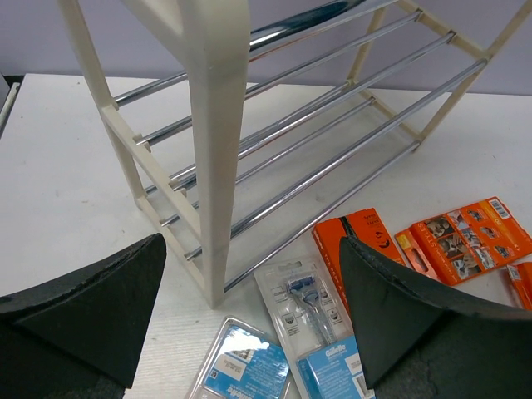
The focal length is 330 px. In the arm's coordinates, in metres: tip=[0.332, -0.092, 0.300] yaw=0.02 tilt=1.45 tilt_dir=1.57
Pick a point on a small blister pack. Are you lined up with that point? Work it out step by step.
Small blister pack: at (244, 366)
Going straight down, the gripper lands at: (228, 341)
Offset right in the image ≈ 0.020 m
Offset up in the image ≈ -0.024 m
Image right, in the arm's axes = (cos(yaw), sin(yaw)) = (cos(0.02), sin(0.02)) = (1.000, 0.020)
Image up, in the arm's axes = (-sin(yaw), cos(yaw)) = (-0.020, 1.000)
Move = offset right × image right + offset up × image up = 0.020 × (1.000, 0.020) + (-0.024) × (-0.020, 1.000) = (0.020, -0.024) m
Goal = tip + move = (0.332, -0.092) + (0.020, -0.024) = (0.352, -0.116) m
Length of the move = √(0.020² + (-0.024)²) = 0.031 m
Lined up (within 0.02 m)? 0.031 ≥ 0.02, so no
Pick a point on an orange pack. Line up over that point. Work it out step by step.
Orange pack: at (460, 244)
Going straight down, the gripper lands at: (228, 341)
Offset right in the image ≈ 0.324 m
Offset up in the image ≈ 0.140 m
Image right, in the arm's axes = (cos(yaw), sin(yaw)) = (cos(0.02), sin(0.02)) = (1.000, 0.020)
Image up, in the arm's axes = (-sin(yaw), cos(yaw)) = (-0.020, 1.000)
Move = offset right × image right + offset up × image up = 0.324 × (1.000, 0.020) + 0.140 × (-0.020, 1.000) = (0.321, 0.146) m
Goal = tip + move = (0.332, -0.092) + (0.321, 0.146) = (0.653, 0.054) m
Length of the move = √(0.321² + 0.146²) = 0.353 m
Lined up to begin with (within 0.02 m)? 0.353 ≥ 0.02, so no
